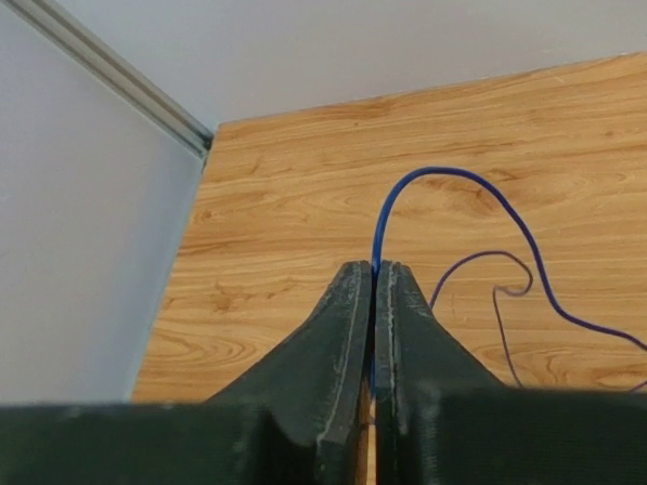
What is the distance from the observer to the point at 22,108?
0.83 meters

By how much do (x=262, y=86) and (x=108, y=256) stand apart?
0.971 ft

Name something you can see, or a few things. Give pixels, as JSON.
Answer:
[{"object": "blue wire", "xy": [439, 170]}]

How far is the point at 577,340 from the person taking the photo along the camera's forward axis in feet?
1.99

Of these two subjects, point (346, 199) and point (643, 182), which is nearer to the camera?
point (643, 182)

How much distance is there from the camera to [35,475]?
0.110 feet

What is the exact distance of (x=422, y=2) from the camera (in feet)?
2.30

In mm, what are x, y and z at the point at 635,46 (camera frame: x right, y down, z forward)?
(321, -202, 686)

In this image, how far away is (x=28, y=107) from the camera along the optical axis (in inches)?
32.86

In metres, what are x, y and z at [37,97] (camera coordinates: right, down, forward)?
(-0.339, -0.173, 0.845)

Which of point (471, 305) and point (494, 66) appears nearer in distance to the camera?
point (471, 305)

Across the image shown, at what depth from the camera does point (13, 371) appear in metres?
0.81

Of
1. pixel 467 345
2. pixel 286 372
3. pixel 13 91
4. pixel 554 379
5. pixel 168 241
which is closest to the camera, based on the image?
pixel 286 372

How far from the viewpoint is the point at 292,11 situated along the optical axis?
764mm

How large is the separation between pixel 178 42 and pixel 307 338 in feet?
2.71

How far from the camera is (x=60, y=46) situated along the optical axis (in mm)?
868

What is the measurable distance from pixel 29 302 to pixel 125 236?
154 mm
